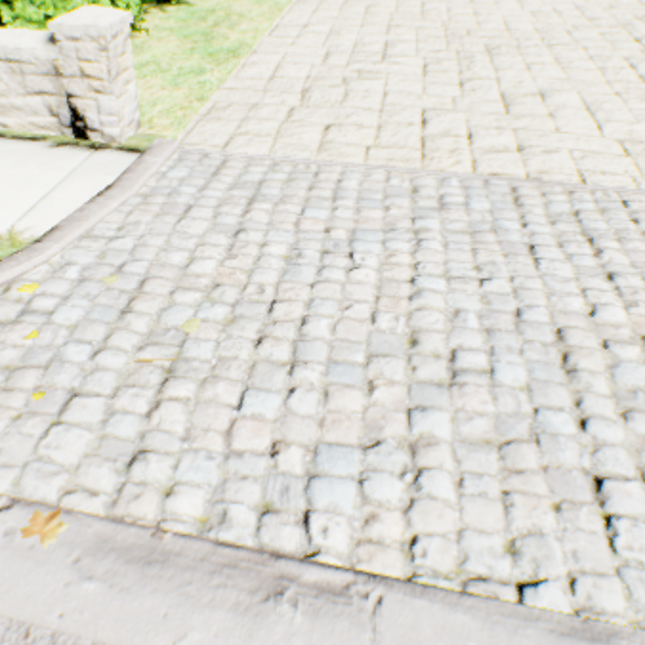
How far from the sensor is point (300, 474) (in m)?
2.38

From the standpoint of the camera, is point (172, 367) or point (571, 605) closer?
point (571, 605)

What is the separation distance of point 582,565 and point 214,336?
5.65 ft

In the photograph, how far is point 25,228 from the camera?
3475 mm

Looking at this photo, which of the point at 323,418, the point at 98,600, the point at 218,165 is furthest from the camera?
the point at 218,165

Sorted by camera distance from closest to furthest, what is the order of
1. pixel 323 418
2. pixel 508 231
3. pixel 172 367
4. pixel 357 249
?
pixel 323 418
pixel 172 367
pixel 357 249
pixel 508 231

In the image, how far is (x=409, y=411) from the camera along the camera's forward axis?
2649 millimetres

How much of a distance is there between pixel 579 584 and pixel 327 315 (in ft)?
4.96

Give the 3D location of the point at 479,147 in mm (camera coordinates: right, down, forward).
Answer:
(1259, -1442, 4966)

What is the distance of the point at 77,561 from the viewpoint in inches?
81.1

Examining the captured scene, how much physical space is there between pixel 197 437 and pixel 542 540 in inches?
51.4

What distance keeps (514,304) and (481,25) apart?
656 cm

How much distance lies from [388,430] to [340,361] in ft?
1.38

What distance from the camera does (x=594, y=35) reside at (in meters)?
8.03

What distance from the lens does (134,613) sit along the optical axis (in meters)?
1.96

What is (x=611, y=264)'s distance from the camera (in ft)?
11.9

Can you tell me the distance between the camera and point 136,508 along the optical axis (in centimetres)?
223

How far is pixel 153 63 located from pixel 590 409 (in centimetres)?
576

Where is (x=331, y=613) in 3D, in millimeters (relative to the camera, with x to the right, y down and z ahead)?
(14, 891, 2009)

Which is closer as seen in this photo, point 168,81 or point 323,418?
point 323,418

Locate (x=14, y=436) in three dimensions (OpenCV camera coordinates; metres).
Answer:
(-1.25, 0.45, 2.42)

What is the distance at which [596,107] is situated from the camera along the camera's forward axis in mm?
5822

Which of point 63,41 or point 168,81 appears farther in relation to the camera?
point 168,81
